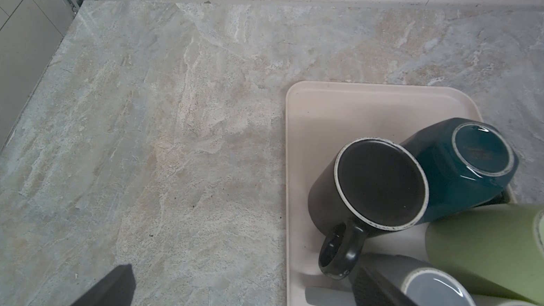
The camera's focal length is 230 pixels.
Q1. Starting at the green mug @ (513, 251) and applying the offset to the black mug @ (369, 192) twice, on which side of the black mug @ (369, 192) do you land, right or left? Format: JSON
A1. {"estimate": "left"}

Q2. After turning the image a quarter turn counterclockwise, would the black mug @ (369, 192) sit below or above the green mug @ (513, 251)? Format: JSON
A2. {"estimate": "below"}

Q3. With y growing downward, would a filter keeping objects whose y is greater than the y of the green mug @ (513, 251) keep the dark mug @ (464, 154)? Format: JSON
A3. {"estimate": "no"}

